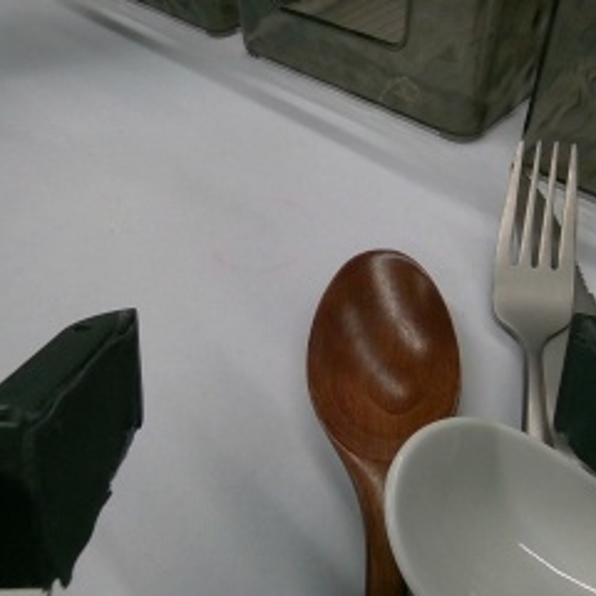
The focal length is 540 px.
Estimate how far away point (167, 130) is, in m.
0.253
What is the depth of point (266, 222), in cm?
20.3
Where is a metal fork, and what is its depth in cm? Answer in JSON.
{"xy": [530, 271], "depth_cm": 16.5}
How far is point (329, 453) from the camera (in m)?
0.141
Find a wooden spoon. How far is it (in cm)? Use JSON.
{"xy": [381, 351], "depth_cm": 14.4}
